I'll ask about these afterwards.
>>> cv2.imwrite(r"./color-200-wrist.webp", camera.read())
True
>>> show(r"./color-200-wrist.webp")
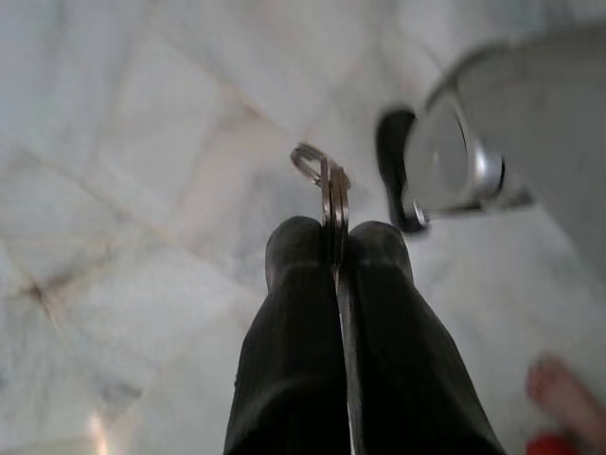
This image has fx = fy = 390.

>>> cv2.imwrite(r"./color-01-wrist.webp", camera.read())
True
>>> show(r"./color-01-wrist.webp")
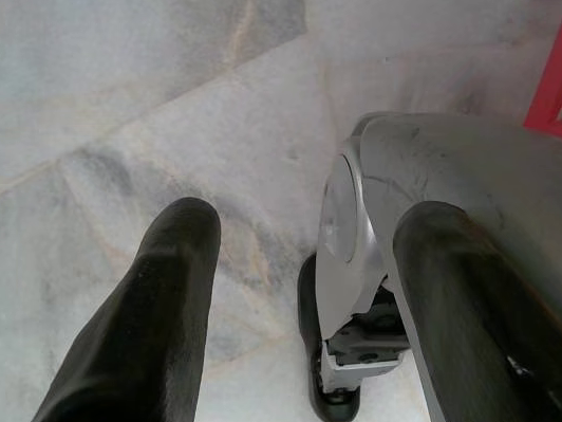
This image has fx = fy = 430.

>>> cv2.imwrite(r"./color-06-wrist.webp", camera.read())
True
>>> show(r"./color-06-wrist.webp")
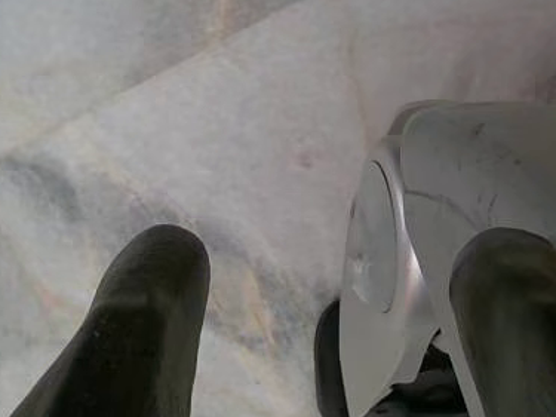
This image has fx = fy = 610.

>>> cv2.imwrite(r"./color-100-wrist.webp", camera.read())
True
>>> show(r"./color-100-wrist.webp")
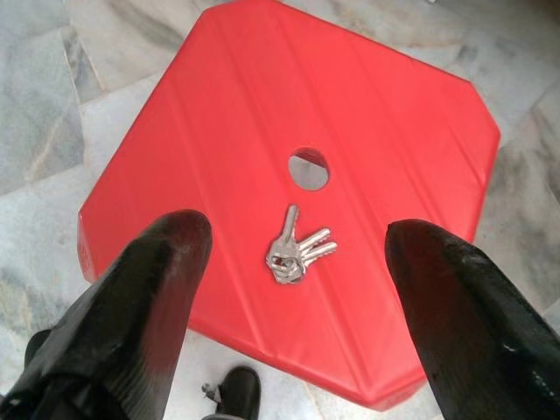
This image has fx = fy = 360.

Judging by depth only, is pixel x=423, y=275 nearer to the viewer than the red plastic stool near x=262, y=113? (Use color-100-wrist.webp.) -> Yes
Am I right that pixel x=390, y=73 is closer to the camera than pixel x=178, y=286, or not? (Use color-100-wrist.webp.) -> No
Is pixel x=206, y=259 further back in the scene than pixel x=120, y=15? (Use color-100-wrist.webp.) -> No
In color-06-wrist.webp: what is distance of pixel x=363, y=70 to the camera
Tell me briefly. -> About 55.2cm from the camera.
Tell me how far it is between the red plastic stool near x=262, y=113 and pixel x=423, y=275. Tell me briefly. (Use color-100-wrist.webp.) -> Just about 21.4cm.
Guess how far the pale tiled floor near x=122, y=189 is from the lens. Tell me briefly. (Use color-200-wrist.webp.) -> Roughly 61.1cm.
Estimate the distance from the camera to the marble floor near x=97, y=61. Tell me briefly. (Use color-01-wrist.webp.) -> 55.5cm.
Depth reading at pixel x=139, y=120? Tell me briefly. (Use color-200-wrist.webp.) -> Roughly 58.5cm from the viewpoint.
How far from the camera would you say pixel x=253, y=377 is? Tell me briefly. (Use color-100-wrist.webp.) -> 60.3cm, roughly.
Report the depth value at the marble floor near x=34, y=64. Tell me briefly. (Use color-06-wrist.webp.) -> About 56.7cm from the camera.
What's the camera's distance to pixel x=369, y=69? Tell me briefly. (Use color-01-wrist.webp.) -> Approximately 54.6cm.
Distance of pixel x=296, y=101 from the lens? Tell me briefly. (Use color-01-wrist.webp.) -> Looks like 55.0cm.
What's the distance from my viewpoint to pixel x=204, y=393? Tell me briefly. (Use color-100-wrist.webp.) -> Maybe 59.4cm.
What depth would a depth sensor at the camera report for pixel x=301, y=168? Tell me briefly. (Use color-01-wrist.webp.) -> It's about 55.1cm away.
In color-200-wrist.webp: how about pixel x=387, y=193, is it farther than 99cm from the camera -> No
